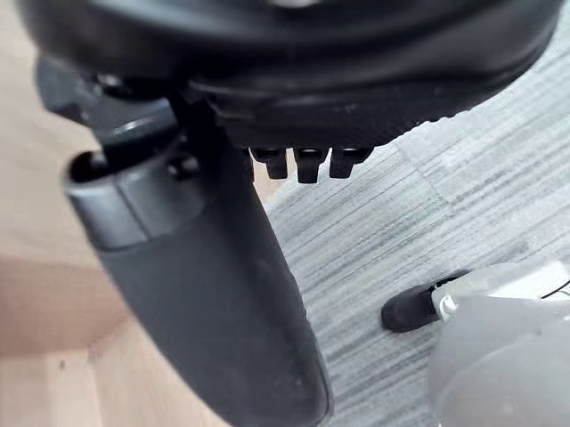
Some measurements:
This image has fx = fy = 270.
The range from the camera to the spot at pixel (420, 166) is 0.594 meters.
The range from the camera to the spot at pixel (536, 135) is 0.525 meters.
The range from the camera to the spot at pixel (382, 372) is 0.525 meters.
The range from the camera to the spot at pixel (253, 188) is 0.061 meters.
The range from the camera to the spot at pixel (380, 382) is 0.521 meters.
